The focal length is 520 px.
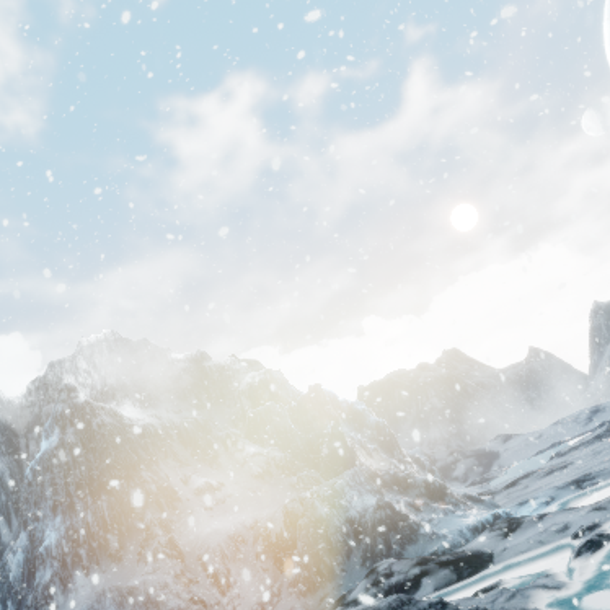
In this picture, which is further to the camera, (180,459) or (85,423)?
(180,459)

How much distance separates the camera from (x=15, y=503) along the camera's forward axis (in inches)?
1586

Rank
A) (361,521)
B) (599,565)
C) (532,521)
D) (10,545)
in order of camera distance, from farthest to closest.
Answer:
(10,545)
(361,521)
(532,521)
(599,565)

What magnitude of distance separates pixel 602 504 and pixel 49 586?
2845cm

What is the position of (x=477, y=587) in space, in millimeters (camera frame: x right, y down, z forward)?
(5167, 8540, 14405)

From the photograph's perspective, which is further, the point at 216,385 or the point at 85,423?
the point at 216,385

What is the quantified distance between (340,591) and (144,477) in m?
18.1

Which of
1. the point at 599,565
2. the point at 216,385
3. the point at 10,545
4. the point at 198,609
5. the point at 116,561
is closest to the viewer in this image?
the point at 599,565

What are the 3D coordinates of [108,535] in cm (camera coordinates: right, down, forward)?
(-1150, 1382, 3086)

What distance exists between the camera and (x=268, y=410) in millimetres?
45516

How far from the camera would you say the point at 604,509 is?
14707 mm

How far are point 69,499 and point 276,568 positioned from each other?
15.8 meters

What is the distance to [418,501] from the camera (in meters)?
25.0

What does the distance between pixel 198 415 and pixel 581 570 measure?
40.8 meters

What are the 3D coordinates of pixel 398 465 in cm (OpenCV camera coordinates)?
(783, 1347, 4141)

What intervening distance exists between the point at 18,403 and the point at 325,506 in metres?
37.2

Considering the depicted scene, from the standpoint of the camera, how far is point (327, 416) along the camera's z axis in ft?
146

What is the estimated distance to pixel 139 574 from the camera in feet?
82.4

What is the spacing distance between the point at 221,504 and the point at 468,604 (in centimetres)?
2568

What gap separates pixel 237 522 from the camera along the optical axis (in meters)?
30.5

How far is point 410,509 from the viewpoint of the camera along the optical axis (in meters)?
23.9

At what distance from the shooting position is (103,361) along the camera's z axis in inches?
1999

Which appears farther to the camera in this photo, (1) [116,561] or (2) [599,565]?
(1) [116,561]
